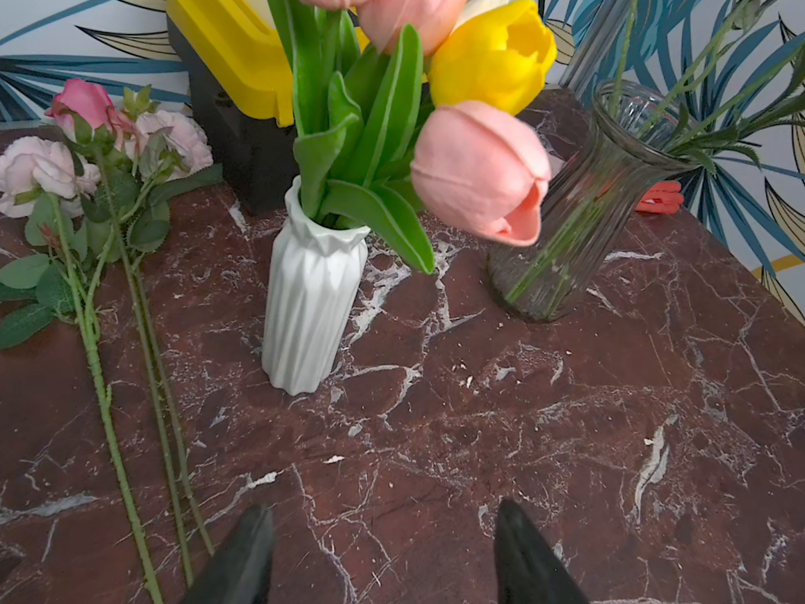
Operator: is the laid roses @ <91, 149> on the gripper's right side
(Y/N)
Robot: N.
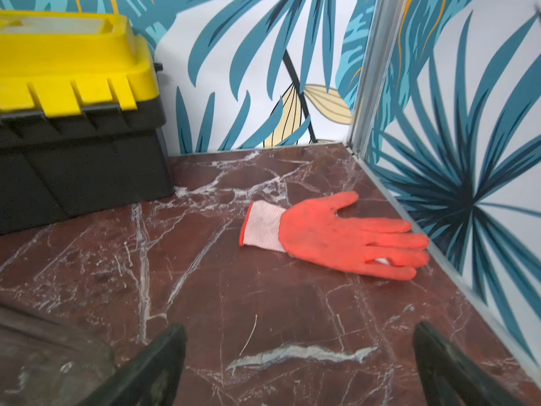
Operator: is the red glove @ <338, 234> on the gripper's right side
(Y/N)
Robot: Y.
